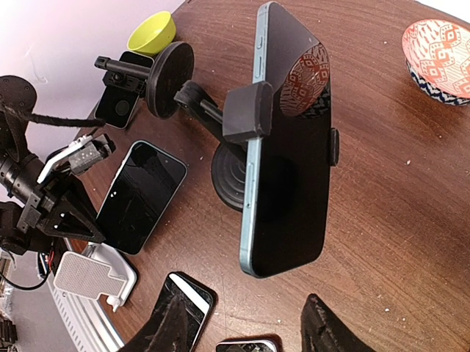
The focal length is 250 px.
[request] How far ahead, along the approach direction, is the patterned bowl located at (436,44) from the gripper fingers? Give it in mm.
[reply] 197
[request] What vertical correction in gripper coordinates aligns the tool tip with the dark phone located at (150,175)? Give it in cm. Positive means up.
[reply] -2.4
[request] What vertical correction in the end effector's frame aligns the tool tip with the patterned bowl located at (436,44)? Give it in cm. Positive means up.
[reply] 15.0
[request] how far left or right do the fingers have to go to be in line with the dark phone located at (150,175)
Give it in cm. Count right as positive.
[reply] -10.2
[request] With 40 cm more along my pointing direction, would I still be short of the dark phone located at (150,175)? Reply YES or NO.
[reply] NO
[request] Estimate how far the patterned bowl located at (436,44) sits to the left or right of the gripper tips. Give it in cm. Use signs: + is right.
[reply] 24.4
